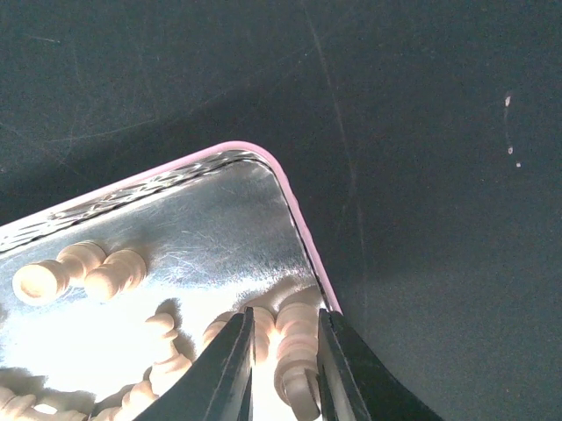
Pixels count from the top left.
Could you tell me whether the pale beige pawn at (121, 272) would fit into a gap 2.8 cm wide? Yes.
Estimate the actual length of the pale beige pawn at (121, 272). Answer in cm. About 2.4 cm.
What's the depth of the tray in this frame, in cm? About 13.7 cm.
